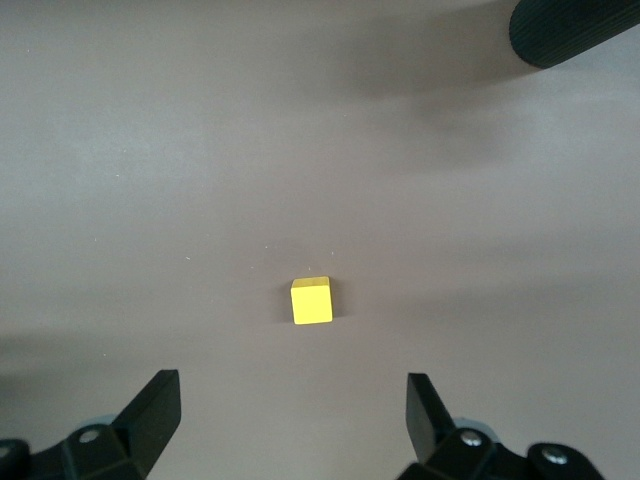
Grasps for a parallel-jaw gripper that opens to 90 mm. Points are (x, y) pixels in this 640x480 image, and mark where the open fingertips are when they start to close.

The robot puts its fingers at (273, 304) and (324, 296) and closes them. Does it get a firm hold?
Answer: No

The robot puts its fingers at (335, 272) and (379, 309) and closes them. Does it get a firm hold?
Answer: No

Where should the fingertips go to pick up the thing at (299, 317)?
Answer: [[286, 300], [338, 295]]

